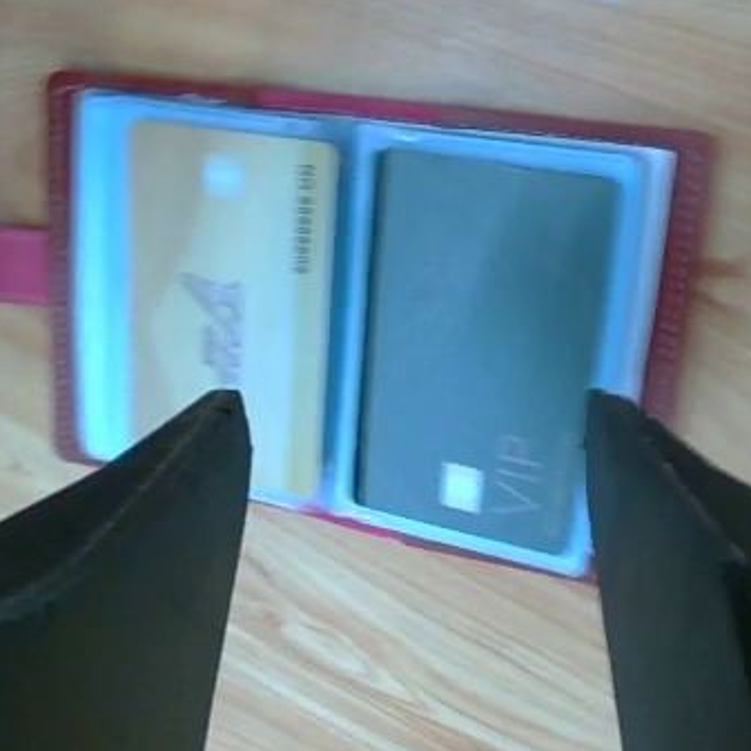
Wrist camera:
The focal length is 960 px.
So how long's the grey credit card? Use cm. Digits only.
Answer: 8.5
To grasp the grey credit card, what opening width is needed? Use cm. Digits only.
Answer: 5.1
